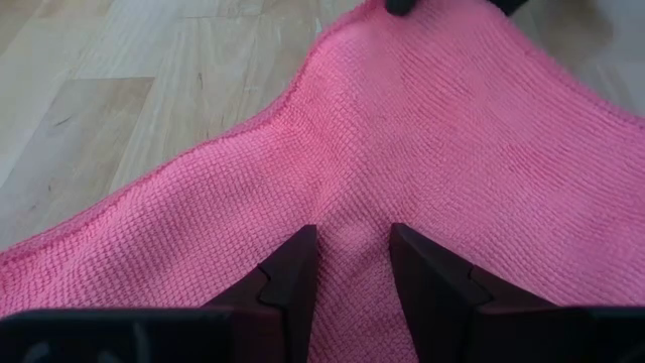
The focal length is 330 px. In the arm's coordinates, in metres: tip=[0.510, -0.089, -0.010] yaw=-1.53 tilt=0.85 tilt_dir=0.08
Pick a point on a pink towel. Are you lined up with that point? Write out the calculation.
Pink towel: pixel (352, 272)
Spot straight below the gripper: (355, 240)
Offset right in the image ≈ -0.001 m
Offset up in the image ≈ -0.012 m
Image right, in the arm's axes = (cos(yaw), sin(yaw)) = (cos(-1.53), sin(-1.53)) = (0.041, -0.999)
Image up, in the arm's axes = (-sin(yaw), cos(yaw)) = (0.999, 0.041)
Move = offset right · image right + offset up · image up = -0.001 · (0.041, -0.999) + (-0.012) · (0.999, 0.041) = (-0.012, 0.001) m
Target = tip + move = (0.510, -0.089) + (-0.012, 0.001) = (0.498, -0.088) m
Length of the move = √((-0.012)² + 0.001²) = 0.012 m
Lined up (within 0.02 m)? 0.012 < 0.02, so yes
